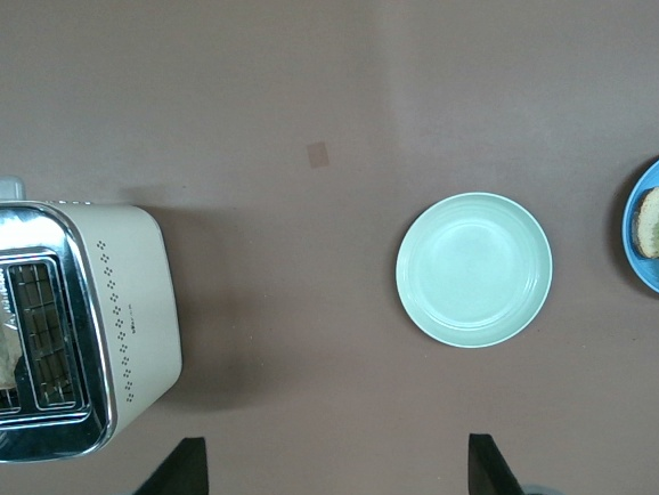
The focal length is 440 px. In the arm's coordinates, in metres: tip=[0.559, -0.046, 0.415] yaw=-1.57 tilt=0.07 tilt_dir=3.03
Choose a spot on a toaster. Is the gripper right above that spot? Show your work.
Toaster: at (89, 335)
Spot straight below the gripper: (363, 275)
Gap right in the picture ≈ -0.253 m
Gap up in the picture ≈ -0.025 m
Picture right, in the arm's axes = (cos(yaw), sin(yaw)) = (cos(-1.57), sin(-1.57)) = (0.001, -1.000)
Picture up, in the arm's axes = (-sin(yaw), cos(yaw)) = (1.000, 0.001)
Move = gap right × picture right + gap up × picture up = -0.253 × (0.001, -1.000) + (-0.025) × (1.000, 0.001) = (-0.025, 0.253) m
Target = tip + move = (0.559, -0.046) + (-0.025, 0.253) = (0.534, 0.207) m
Length of the move = √((-0.025)² + 0.253²) = 0.254 m
Lined up (within 0.02 m)? 0.254 ≥ 0.02, so no
